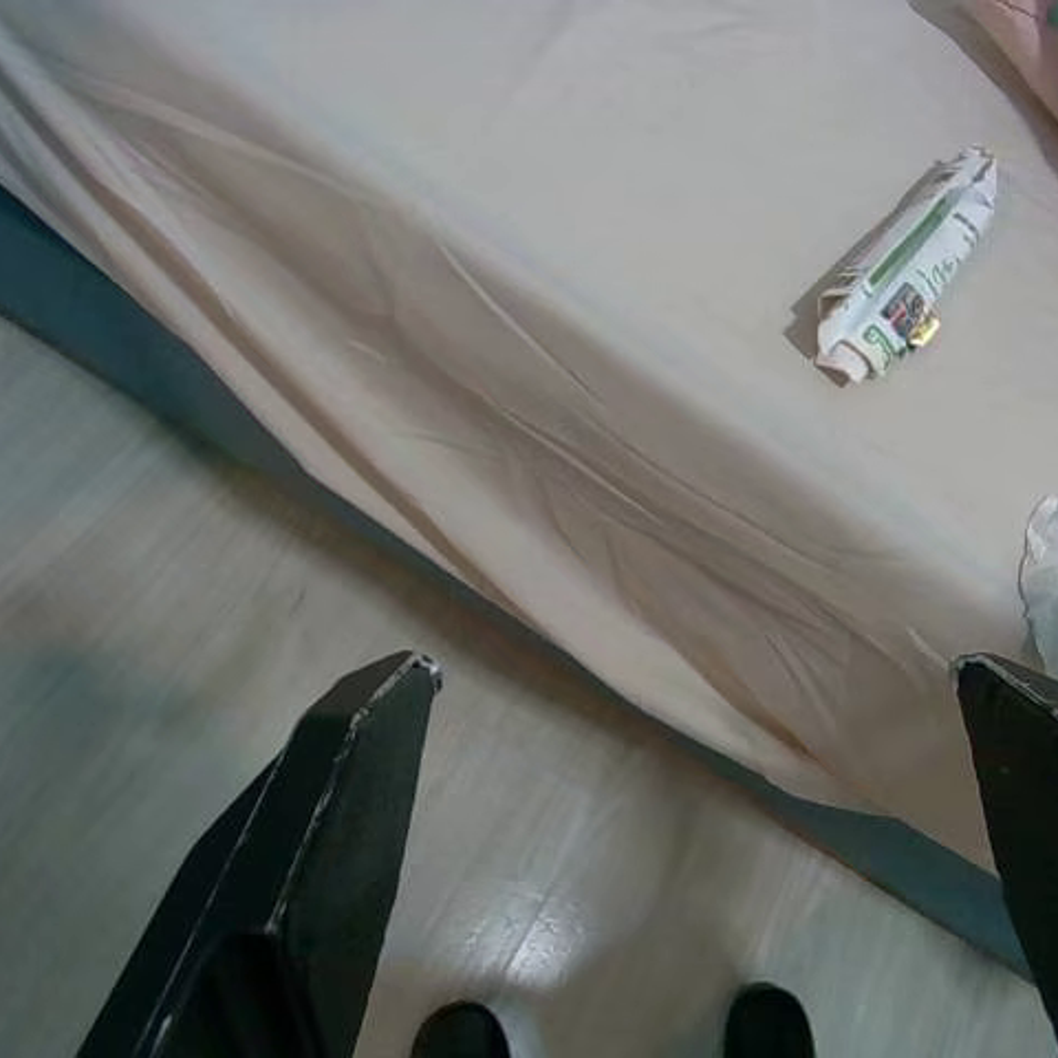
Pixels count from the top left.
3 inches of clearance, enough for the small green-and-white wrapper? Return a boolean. True
